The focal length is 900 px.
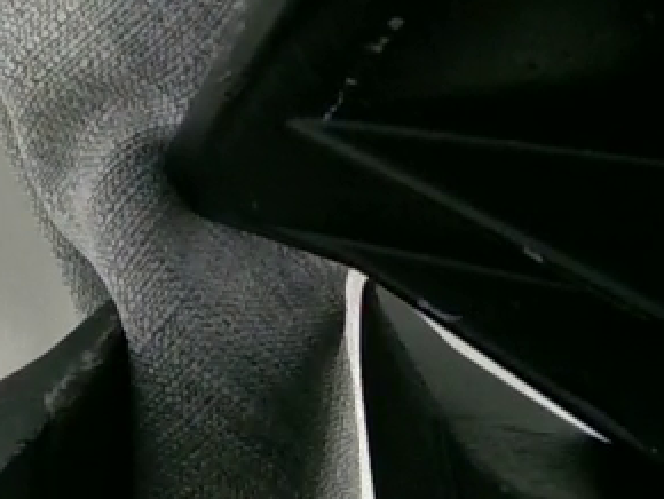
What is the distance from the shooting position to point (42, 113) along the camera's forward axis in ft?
0.384

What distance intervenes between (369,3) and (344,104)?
0.015 meters

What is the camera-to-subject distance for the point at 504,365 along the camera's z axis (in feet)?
0.293

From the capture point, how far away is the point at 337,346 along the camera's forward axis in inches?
5.21

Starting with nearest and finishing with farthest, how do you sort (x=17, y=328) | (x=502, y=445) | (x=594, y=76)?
(x=594, y=76) < (x=502, y=445) < (x=17, y=328)

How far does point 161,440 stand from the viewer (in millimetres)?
118

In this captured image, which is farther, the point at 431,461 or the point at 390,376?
the point at 390,376

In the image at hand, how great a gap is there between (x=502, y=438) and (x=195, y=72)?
0.198ft

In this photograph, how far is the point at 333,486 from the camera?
131 mm

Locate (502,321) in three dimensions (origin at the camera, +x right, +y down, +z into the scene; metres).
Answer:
(0.016, 0.007, 0.089)

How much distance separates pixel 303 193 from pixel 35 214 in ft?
0.191

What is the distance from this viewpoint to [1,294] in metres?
0.138

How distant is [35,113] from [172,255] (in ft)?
0.088

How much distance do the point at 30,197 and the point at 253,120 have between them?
60 mm

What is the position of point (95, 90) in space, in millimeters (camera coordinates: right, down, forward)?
(-31, -21, 114)

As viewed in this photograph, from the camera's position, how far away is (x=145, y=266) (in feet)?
0.380

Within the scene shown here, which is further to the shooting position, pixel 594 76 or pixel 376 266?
pixel 376 266

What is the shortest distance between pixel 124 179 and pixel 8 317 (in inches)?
1.58

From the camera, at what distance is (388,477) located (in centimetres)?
11.8

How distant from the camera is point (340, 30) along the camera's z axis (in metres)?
0.071

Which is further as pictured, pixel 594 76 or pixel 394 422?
pixel 394 422

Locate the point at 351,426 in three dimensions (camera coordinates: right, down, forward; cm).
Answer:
(0.3, 2.6, 13.8)

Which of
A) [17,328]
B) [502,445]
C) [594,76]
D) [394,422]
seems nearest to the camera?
[594,76]
